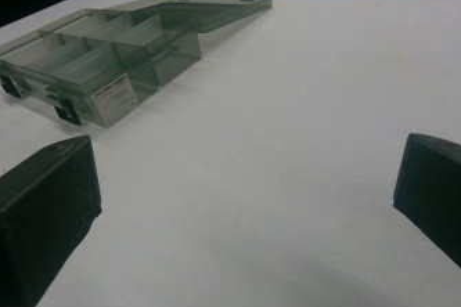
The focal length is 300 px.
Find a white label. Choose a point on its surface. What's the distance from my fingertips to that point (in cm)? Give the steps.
Where the fingertips would meet: at (248, 168), depth: about 11.2 cm
White label: at (114, 98), depth: about 23.6 cm
Forward = object depth - fingertip depth = 23.6 - 11.2 = 12.4 cm
Right of the fingertips: about -9.6 cm
Down from the fingertips: about -4.7 cm
Distance = sqrt(forward^2 + right^2 + down^2) = sqrt(12.4^2 + (-9.6)^2 + (-4.7)^2) = 16.4 cm
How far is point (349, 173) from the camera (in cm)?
16.1
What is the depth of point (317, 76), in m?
0.24
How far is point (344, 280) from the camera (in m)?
0.12
